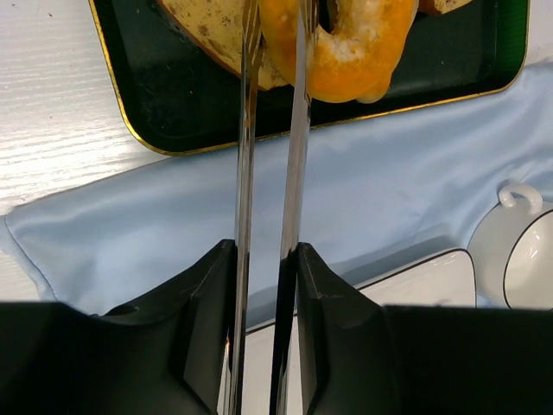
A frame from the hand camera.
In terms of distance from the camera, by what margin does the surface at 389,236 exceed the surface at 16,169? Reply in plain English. The difference in camera distance, the surface at 389,236 minus the surface at 16,169, is 9.5 centimeters.
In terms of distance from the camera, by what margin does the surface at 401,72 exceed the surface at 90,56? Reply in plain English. The difference in camera distance, the surface at 401,72 minus the surface at 90,56, is 6.3 centimeters.
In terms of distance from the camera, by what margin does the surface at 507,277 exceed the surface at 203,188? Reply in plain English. The difference in camera distance, the surface at 507,277 minus the surface at 203,188, is 11.4 centimeters.
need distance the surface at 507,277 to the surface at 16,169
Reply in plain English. The 3D distance between the surface at 507,277 and the surface at 16,169 comes to 42.6 centimeters.
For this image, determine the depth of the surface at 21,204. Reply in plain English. The surface at 21,204 appears at a camera distance of 20.6 centimeters.
